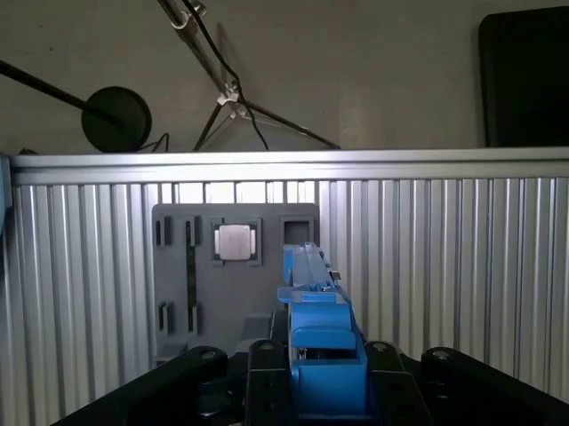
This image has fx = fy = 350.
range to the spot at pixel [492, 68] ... 1.183 m.
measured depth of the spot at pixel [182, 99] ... 1.251 m.
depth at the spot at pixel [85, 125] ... 1.227 m.
